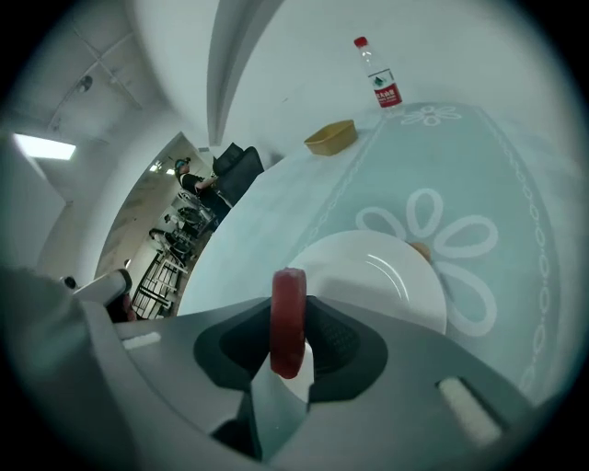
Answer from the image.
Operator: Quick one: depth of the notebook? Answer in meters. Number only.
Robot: not in view
Operator: Please give distance of pixel (220, 178) from pixel (238, 184). Answer in meters. Number only.
Robot: 0.204
Operator: Going by depth from the camera, is pixel (225, 292) the nearer one relative to pixel (306, 182)?
Robot: yep
